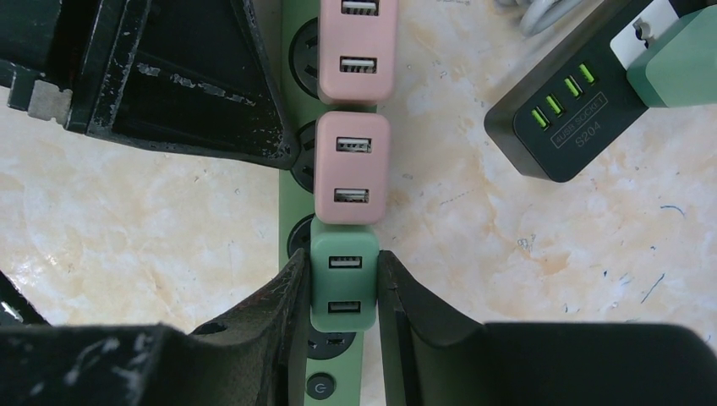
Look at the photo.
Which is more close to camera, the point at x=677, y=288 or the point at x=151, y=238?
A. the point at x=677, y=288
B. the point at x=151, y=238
B
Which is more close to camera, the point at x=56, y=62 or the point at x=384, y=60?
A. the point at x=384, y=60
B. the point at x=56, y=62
B
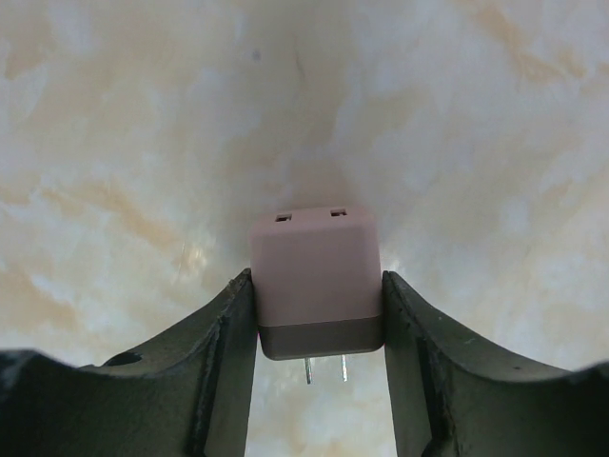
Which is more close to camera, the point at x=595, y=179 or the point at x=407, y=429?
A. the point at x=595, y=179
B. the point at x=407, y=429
B
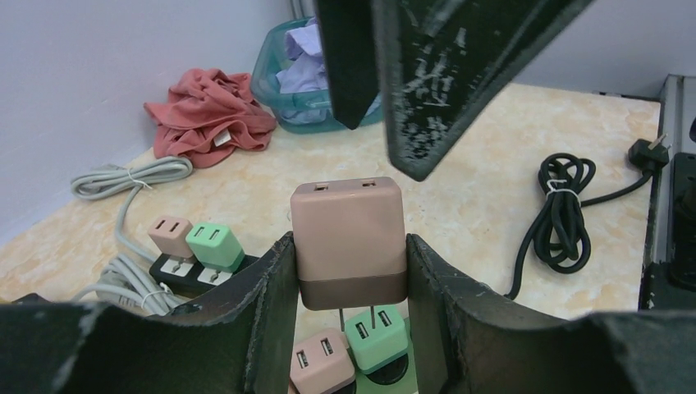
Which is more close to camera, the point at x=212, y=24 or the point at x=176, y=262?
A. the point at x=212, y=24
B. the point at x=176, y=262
B
